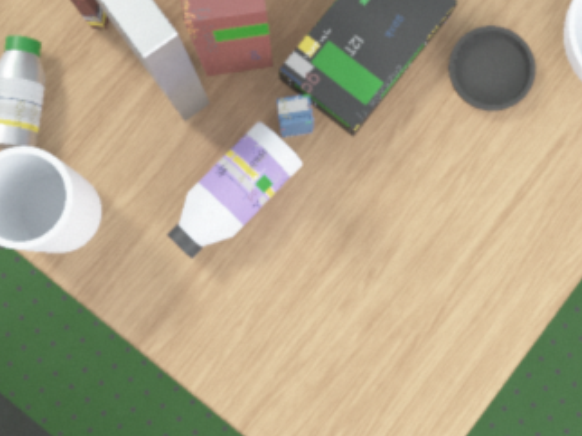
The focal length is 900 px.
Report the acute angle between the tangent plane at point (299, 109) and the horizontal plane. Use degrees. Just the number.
0
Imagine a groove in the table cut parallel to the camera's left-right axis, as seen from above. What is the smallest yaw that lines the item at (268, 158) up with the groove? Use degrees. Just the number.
46
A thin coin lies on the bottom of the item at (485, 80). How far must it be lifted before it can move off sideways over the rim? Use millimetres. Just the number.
11
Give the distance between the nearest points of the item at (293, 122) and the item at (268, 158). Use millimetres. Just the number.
8
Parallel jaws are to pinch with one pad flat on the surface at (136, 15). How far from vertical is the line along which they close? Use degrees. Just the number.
0
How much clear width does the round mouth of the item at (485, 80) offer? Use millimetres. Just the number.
68
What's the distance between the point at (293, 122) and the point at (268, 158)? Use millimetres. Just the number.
36
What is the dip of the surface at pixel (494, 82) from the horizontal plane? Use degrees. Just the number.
0
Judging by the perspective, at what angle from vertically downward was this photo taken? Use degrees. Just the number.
5
